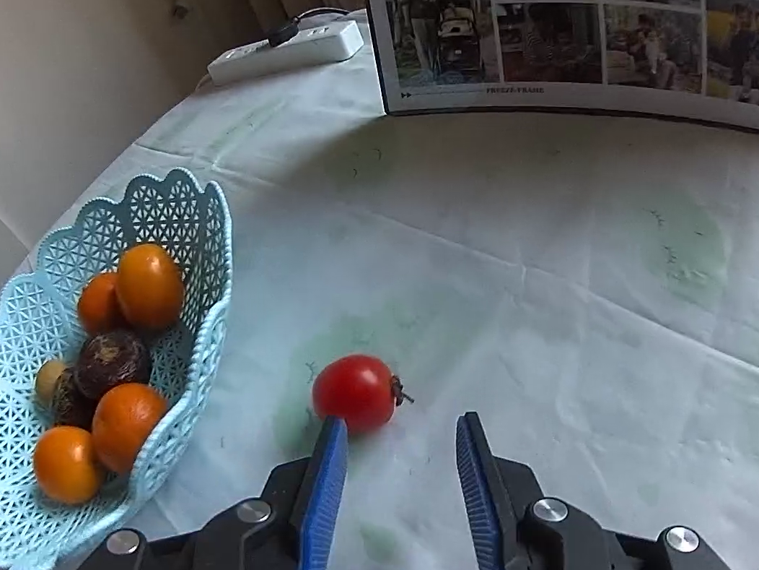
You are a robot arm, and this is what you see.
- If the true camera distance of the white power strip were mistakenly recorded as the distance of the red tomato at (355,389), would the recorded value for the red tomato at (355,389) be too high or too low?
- too high
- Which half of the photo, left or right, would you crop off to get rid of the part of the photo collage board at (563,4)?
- right
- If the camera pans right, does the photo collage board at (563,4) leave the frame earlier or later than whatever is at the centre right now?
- later
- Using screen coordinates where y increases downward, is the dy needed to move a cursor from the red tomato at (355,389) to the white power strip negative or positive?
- negative
